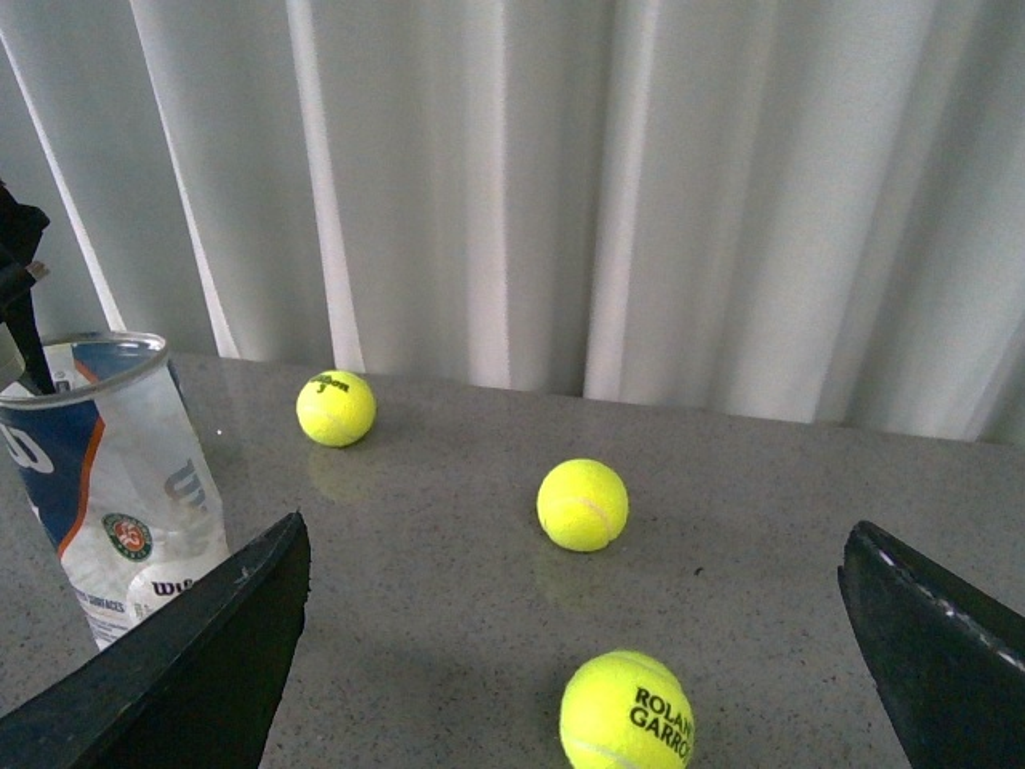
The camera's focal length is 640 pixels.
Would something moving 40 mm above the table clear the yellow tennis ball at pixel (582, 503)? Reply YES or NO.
NO
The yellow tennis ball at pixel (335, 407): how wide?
67 mm
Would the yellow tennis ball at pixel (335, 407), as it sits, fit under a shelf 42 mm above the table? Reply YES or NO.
NO
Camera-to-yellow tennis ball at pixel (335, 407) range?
551 mm
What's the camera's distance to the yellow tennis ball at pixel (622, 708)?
294 mm
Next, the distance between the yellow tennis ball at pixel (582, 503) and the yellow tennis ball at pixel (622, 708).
171 mm
